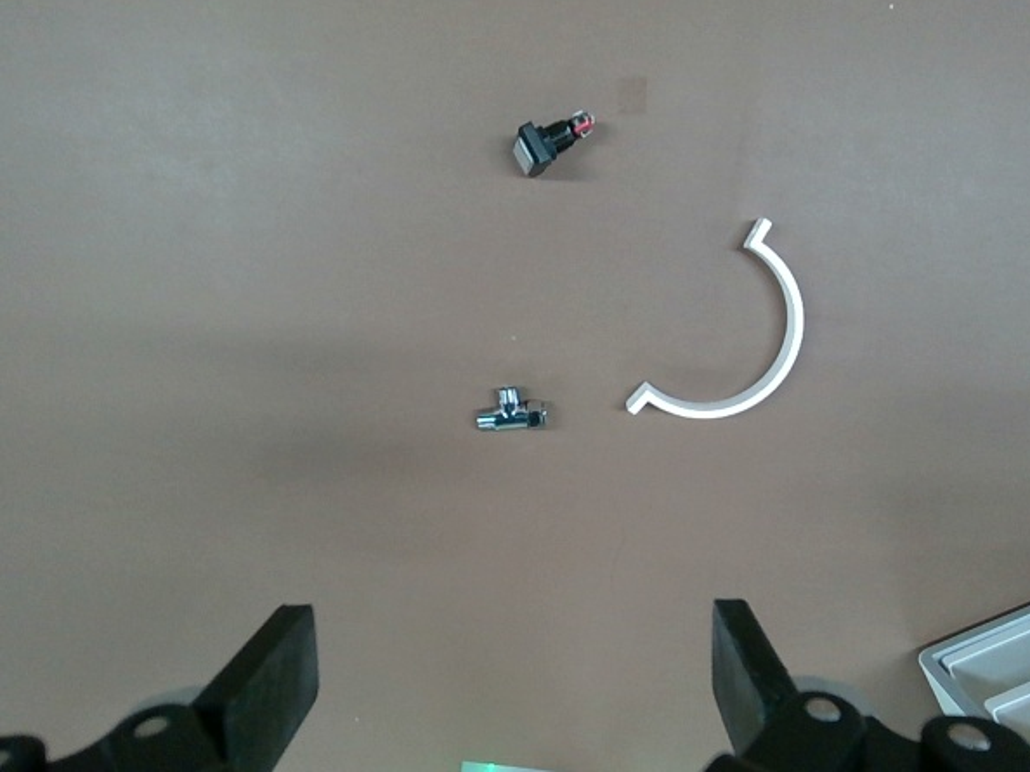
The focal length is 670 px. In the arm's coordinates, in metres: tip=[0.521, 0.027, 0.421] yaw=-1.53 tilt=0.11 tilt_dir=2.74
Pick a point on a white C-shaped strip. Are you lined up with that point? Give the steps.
White C-shaped strip: pixel (649, 394)
Going straight down, the gripper lands at: (571, 343)
Offset right in the picture ≈ 0.067 m
Offset up in the picture ≈ -0.043 m
Picture right, in the arm's axes = (cos(yaw), sin(yaw)) = (cos(-1.53), sin(-1.53)) = (0.041, -0.999)
Picture up, in the arm's axes = (-sin(yaw), cos(yaw)) = (0.999, 0.041)
Move = offset right × picture right + offset up × picture up = 0.067 × (0.041, -0.999) + (-0.043) × (0.999, 0.041) = (-0.040, -0.069) m
New position = tip + move = (0.521, 0.027) + (-0.040, -0.069) = (0.481, -0.042) m
Length of the move = √((-0.040)² + (-0.069)²) = 0.080 m
Lined up (within 0.02 m)? 0.080 ≥ 0.02, so no
